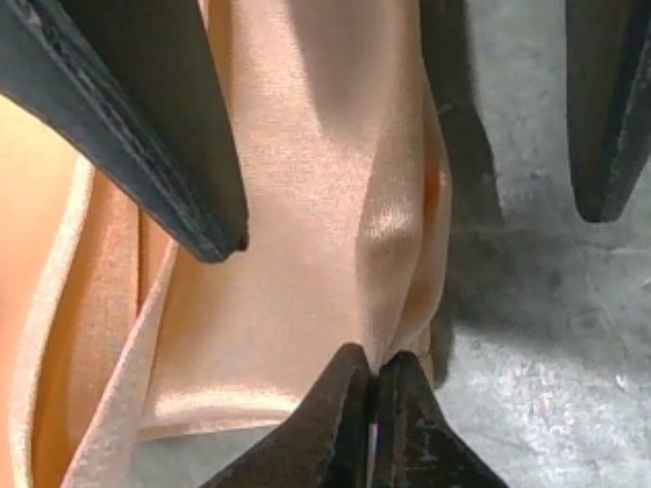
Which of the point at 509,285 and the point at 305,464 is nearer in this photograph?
the point at 305,464

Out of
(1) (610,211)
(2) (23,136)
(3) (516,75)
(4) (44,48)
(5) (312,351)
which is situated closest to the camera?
(4) (44,48)

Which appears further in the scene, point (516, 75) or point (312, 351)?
point (312, 351)

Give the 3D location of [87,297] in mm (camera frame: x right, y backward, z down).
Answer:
(-47, -183, 11)

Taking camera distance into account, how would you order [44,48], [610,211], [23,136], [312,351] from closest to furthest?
1. [44,48]
2. [610,211]
3. [312,351]
4. [23,136]

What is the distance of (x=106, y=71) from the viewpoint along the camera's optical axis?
0.086 m

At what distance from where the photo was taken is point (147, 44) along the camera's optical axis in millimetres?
98

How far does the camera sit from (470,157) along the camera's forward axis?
0.489ft

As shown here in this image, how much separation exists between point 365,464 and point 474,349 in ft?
0.210

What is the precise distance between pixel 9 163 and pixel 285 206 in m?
0.067

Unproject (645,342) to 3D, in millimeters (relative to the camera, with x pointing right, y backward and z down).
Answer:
(54, -145, 17)

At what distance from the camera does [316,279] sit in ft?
0.515

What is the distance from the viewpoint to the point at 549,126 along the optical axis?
0.141 metres

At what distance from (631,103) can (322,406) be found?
5.3 centimetres

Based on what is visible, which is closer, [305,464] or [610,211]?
[305,464]

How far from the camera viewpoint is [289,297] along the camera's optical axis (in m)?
0.161

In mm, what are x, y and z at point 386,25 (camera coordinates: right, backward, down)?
(10, -141, -34)

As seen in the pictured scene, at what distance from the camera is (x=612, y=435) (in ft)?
0.500

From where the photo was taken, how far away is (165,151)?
0.328 ft

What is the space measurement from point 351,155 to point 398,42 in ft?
0.066

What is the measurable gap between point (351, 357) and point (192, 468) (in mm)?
80

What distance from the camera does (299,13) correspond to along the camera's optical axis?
5.79 inches

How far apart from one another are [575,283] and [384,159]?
39 mm
